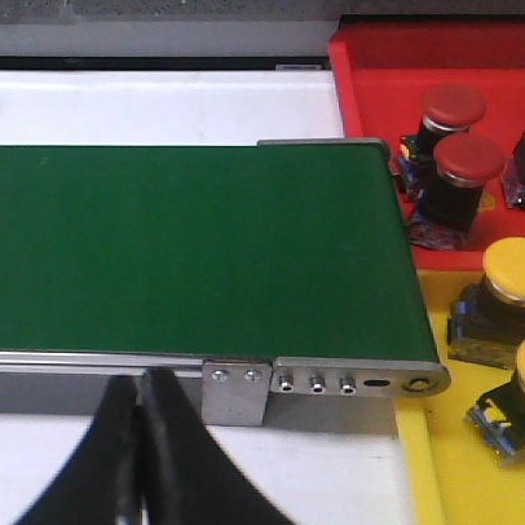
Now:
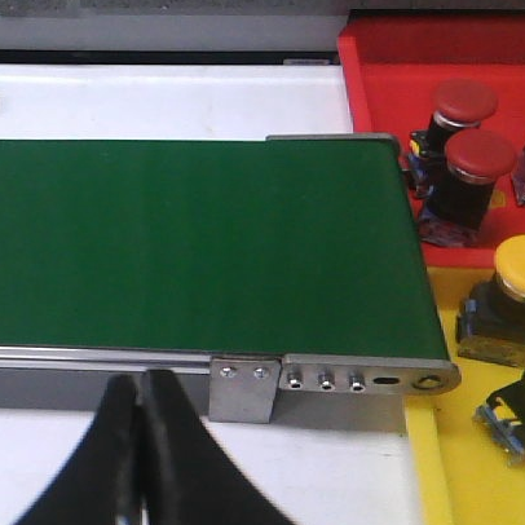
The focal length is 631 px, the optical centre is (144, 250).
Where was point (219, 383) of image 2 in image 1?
[211, 386]
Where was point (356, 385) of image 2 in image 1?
[346, 388]
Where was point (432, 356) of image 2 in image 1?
[422, 358]
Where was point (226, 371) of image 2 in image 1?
[218, 375]
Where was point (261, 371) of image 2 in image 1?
[253, 374]
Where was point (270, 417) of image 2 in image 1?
[263, 420]
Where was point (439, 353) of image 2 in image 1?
[428, 355]
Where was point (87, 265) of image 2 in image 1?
[79, 270]
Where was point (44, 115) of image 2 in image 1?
[38, 121]
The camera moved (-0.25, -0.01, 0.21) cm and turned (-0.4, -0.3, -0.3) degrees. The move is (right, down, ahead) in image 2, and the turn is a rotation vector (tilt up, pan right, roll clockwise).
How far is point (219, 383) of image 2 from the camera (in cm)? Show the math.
In image 1: (211, 386)
Lens distortion: small
Without the rotation = (211, 386) rotated by (0.4, 0.3, 0.3) degrees = (214, 382)
Parallax in x = 214 - 219 = -5 px, too small to triangulate
Depth ≈ 31.4 cm
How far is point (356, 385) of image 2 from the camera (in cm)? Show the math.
In image 1: (346, 388)
Lens distortion: small
Without the rotation = (346, 388) rotated by (0.4, 0.3, 0.3) degrees = (349, 385)
Parallax in x = 349 - 356 = -7 px, too small to triangulate
Depth ≈ 29.7 cm
